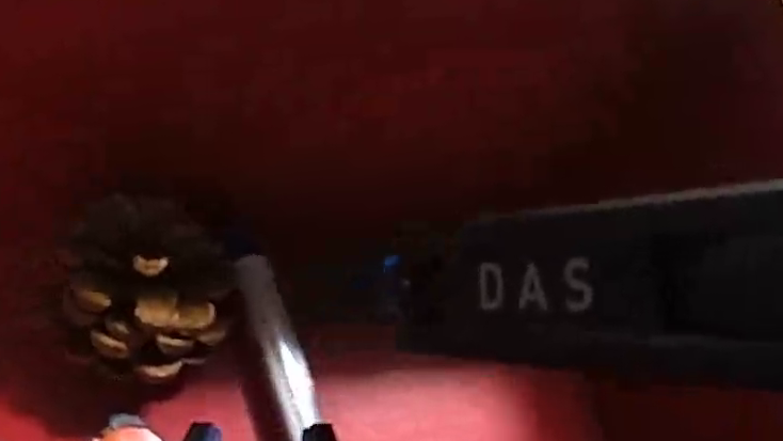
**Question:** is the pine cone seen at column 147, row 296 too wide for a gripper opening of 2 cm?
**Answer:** Yes

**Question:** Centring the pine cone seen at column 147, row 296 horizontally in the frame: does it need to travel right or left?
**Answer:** Right

